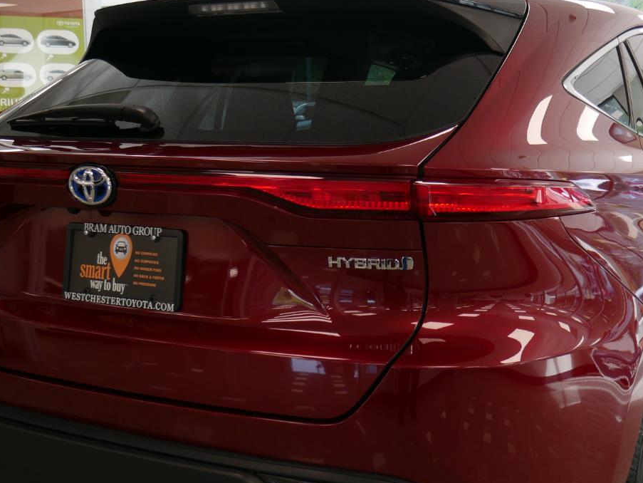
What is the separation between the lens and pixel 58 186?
5.07 ft

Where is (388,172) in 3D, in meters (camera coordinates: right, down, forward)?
(0.10, -0.10, 1.28)

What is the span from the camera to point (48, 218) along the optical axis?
158cm

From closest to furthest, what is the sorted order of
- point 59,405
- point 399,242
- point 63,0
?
1. point 399,242
2. point 59,405
3. point 63,0

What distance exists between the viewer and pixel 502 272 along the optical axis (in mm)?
1295

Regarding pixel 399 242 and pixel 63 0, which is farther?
pixel 63 0

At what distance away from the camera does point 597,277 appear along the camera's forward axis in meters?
1.39

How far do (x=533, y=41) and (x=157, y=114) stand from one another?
0.66 metres

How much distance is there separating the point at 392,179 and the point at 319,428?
381mm

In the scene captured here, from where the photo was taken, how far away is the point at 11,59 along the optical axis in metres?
5.71

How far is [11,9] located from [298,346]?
5.02 meters

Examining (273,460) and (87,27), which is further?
(87,27)

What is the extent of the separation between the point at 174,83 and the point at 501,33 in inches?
23.3

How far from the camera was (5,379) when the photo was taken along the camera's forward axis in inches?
63.9

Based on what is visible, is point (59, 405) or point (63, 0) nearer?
point (59, 405)

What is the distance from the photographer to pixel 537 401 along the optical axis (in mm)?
1282

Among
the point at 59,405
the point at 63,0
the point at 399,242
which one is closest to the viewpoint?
the point at 399,242

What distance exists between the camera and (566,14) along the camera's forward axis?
5.45ft

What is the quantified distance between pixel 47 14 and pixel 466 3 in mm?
4994

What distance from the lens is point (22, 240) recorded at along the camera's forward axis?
1.62 meters

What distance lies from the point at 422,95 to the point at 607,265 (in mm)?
409

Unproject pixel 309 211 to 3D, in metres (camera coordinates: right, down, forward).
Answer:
(-0.02, -0.04, 1.32)

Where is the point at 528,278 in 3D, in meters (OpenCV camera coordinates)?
(0.31, 0.05, 1.30)
